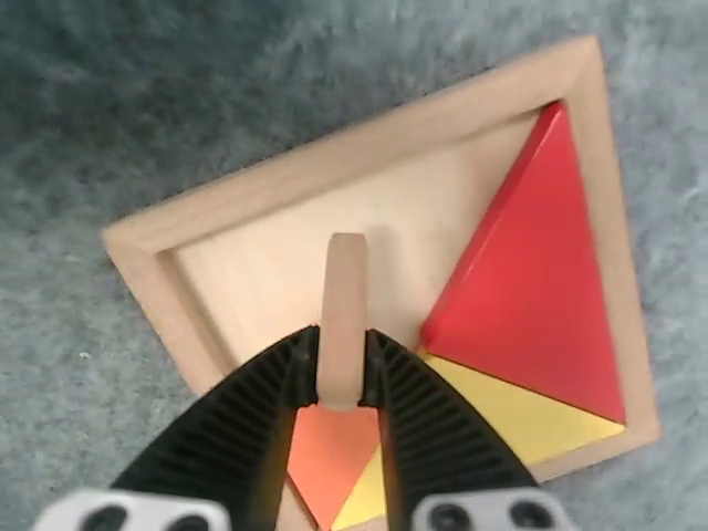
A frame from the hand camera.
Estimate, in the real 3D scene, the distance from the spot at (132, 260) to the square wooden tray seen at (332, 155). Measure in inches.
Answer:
Approximately 2.1 inches.
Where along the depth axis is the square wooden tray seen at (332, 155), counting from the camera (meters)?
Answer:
Looks like 0.118 meters.
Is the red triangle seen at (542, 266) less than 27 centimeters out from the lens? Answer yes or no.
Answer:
Yes.
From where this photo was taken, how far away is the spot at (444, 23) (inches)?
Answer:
It's 4.4 inches away.
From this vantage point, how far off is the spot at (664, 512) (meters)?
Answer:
Maybe 0.175 meters.
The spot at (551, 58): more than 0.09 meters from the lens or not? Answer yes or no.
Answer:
Yes.
